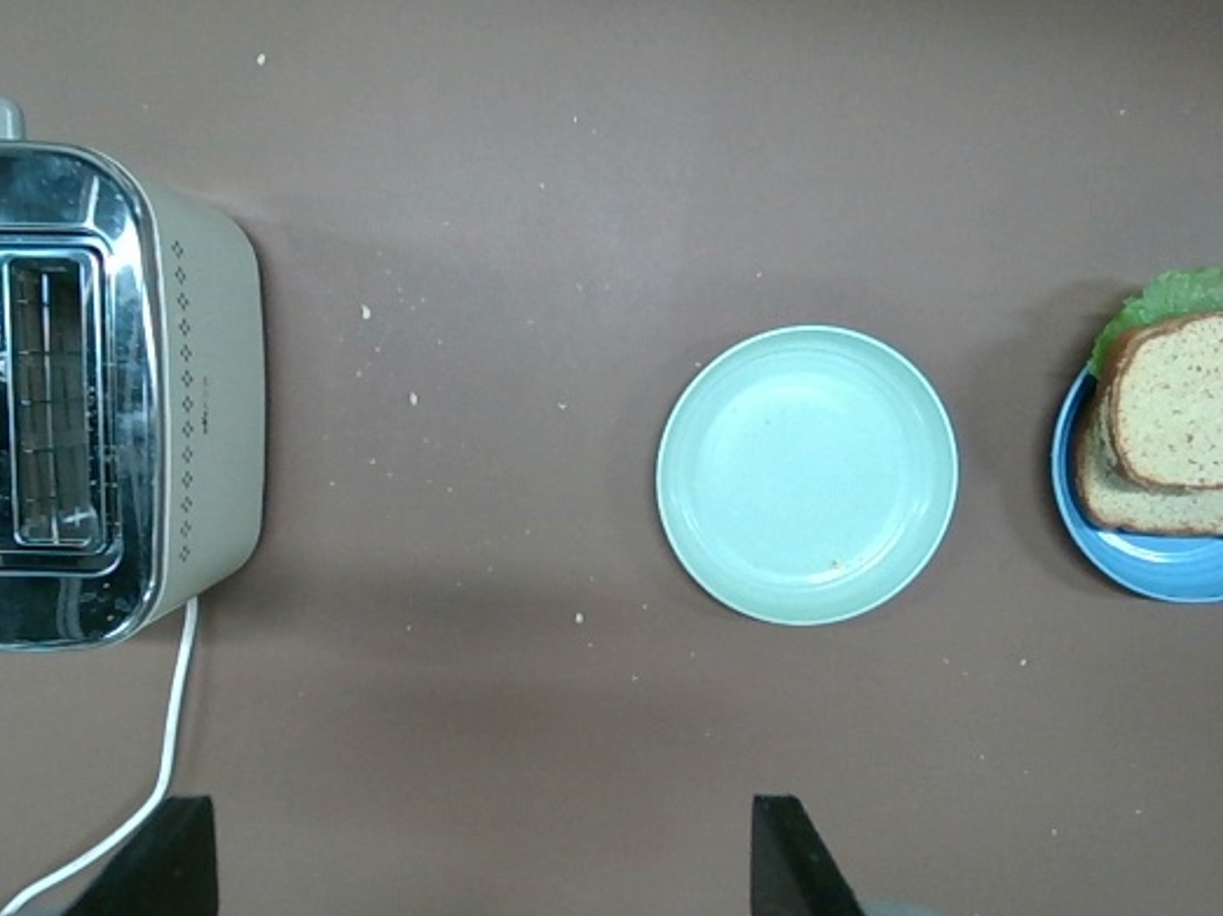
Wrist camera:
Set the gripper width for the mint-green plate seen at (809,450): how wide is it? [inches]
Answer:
7.9 inches
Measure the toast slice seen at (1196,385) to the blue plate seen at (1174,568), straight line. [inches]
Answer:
5.5 inches
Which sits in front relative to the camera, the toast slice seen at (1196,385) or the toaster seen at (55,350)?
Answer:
the toaster
